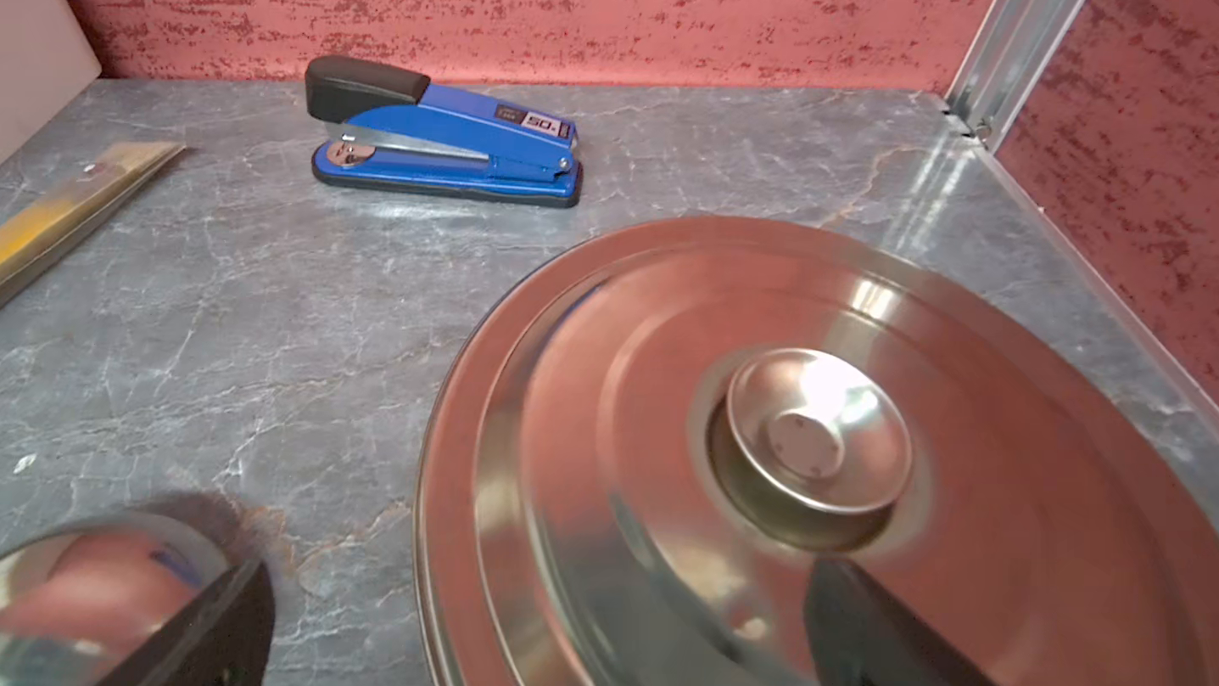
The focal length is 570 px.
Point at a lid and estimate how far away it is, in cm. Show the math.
Pixel: (730, 402)
Edges: (418, 504), (1192, 502)
Span in the image = sqrt((1192 - 418)**2 + (504 - 502)**2) = 774 px
True span ~ 25.2 cm
Depth = focal length * true span / span in the image = 570 * 25.2 / 774 = 18.6 cm
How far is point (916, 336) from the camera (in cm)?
22.6
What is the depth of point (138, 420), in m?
0.22
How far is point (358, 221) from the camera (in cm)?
30.5
